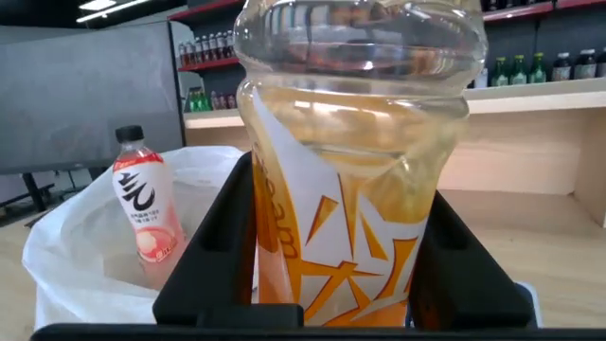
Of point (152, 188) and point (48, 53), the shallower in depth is point (152, 188).
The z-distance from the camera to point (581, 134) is 46.1 cm.
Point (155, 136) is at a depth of 65.7 cm.
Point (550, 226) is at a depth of 43.4 cm.
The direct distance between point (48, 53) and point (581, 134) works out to 99.2 cm.
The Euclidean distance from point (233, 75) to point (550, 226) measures 208.4 cm.
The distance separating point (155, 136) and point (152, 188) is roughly 31.5 cm.
